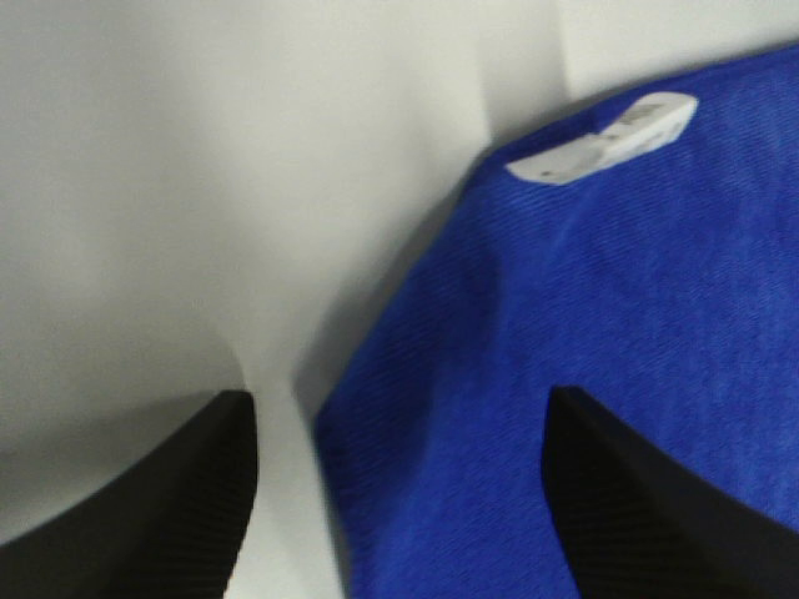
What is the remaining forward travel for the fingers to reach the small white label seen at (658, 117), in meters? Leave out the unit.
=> 0.022
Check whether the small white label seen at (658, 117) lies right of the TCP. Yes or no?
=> Yes
